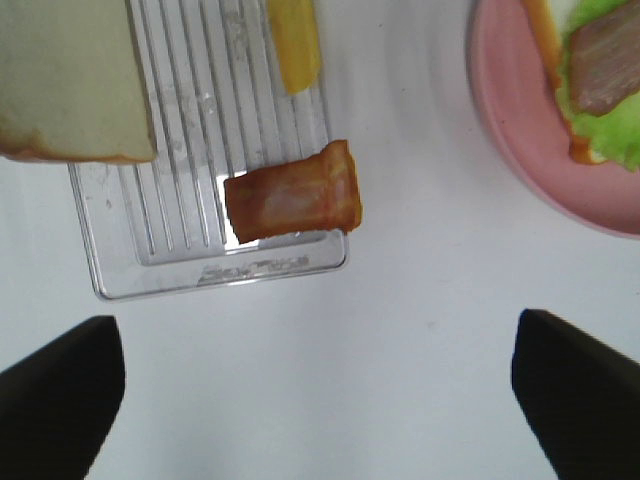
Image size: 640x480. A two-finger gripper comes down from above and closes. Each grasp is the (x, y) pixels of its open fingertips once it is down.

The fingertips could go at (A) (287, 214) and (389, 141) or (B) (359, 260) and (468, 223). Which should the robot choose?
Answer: A

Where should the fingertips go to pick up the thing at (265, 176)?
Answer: [[329, 120], [356, 249]]

